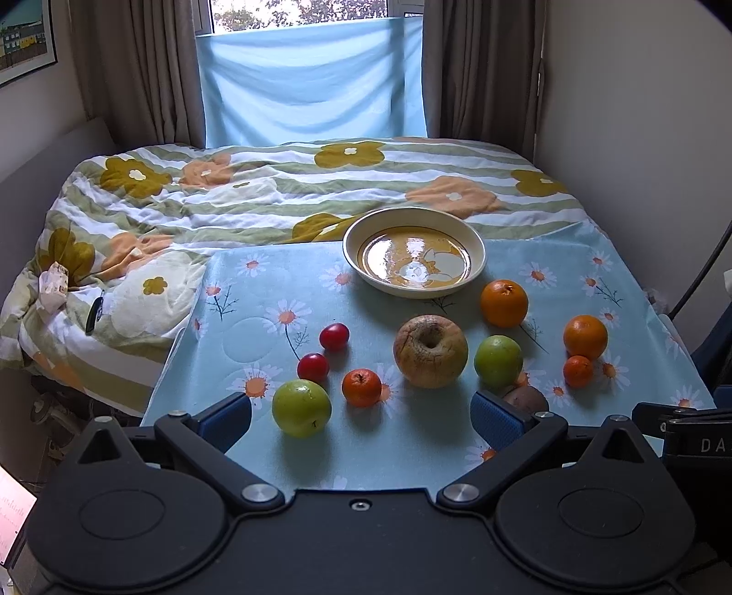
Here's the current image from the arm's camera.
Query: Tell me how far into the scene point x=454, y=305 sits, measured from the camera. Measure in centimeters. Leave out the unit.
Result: 42.4
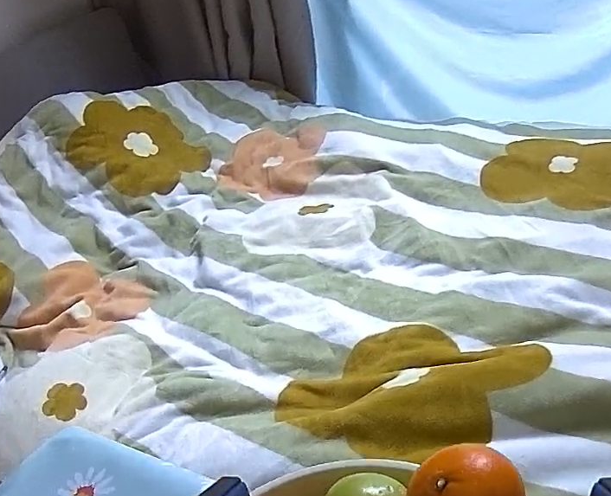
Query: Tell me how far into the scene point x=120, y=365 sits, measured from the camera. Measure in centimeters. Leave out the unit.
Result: 88.4
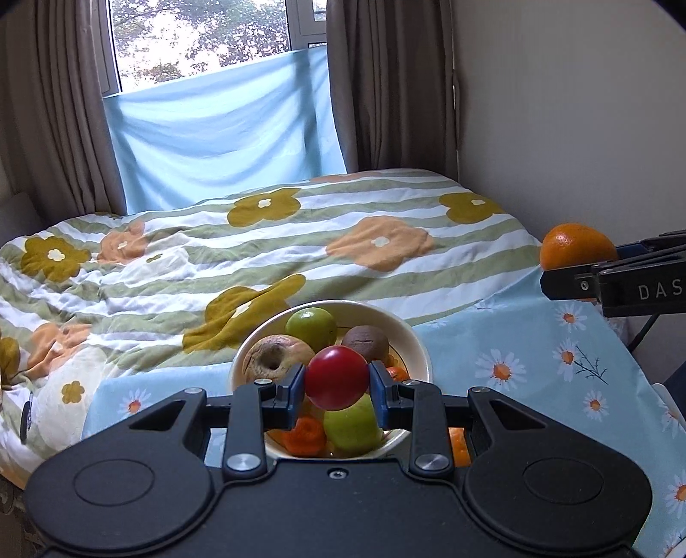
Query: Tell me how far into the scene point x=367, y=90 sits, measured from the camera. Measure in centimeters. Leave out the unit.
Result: 118.6
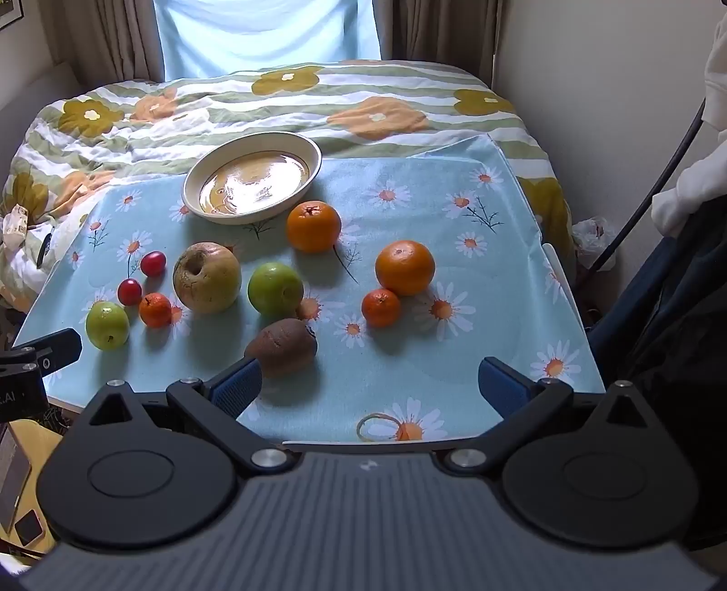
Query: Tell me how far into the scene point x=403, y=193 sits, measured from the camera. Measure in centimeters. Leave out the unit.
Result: 44.1
